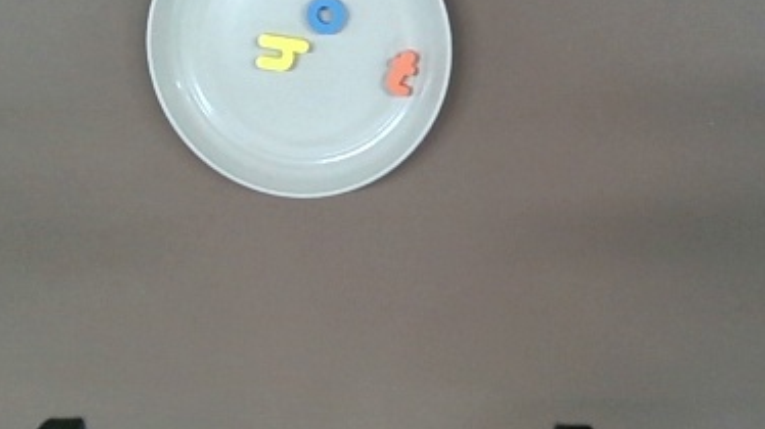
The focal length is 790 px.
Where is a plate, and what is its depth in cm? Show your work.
Position in the image: (299, 33)
Opposite edges: (148, 45), (451, 45)
Apparent span = 451 - 148 = 303 px
True span ≈ 19.9 cm
Depth = focal length × true span / apparent span = 790 × 19.9 / 303 = 51.9 cm
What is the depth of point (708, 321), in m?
0.58
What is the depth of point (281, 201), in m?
0.57
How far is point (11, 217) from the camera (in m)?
0.59
